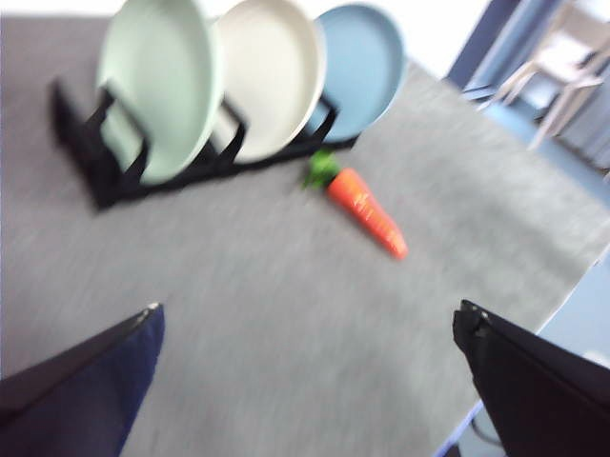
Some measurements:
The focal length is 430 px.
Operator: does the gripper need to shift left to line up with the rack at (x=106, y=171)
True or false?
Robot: true
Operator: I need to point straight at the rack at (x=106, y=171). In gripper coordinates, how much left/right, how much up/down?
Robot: Move 21.4 centimetres left and 3.1 centimetres down.
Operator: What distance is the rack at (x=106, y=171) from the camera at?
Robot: Somewhere near 45.3 centimetres.
